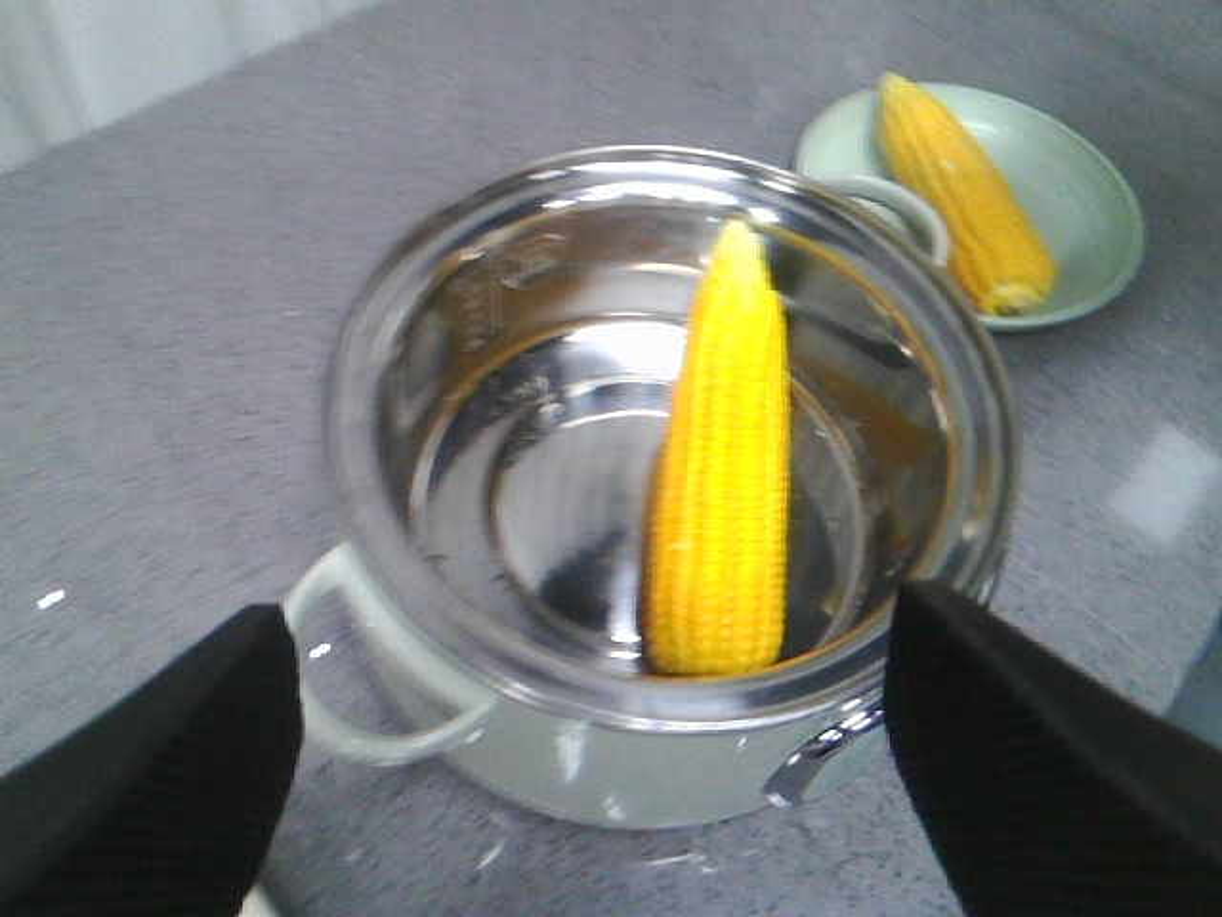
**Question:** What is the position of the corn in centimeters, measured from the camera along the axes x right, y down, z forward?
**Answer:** (21.4, -7.8, 48.7)

